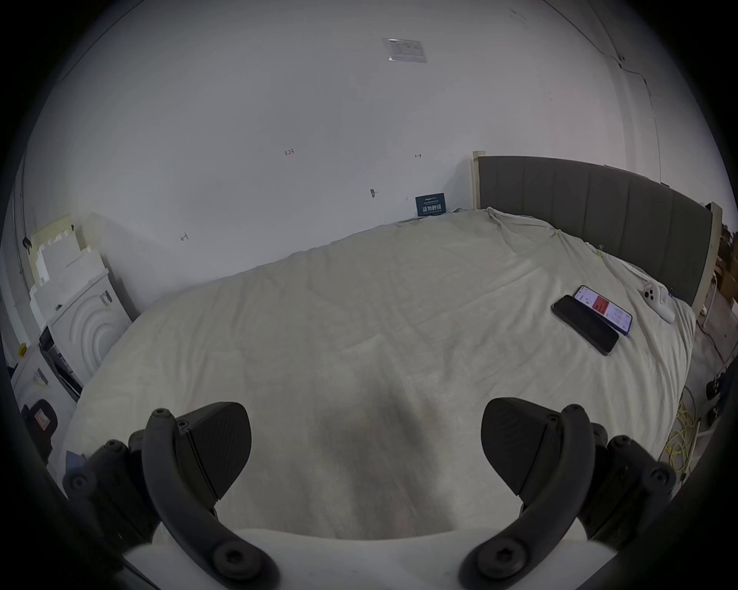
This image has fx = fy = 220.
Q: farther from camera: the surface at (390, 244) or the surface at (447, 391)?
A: The surface at (390, 244)
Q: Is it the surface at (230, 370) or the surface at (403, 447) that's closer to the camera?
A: The surface at (403, 447)
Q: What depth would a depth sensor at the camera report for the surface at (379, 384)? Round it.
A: Roughly 0.31 m
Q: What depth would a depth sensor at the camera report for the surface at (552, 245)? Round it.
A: Roughly 0.53 m
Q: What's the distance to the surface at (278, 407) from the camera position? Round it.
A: Roughly 0.29 m
